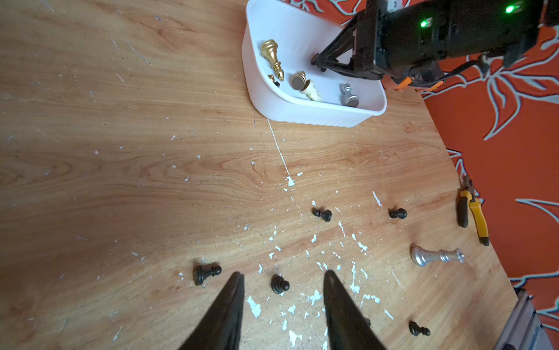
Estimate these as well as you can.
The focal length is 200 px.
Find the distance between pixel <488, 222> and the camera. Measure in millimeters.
The z-distance from the camera to pixel <488, 222> is 558 millimeters.
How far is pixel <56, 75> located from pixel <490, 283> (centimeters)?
The distance of pixel <56, 75> from pixel <490, 283> is about 78.0 centimeters.
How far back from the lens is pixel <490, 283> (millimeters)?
The distance from the camera to pixel <490, 283> is 429 millimeters.
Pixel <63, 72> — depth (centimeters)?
Along the camera's viewing axis, pixel <63, 72> is 18.8 centimeters out.
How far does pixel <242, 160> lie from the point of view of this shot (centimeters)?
From the lens, pixel <242, 160> is about 24.7 centimeters away.
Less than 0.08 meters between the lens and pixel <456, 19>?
no
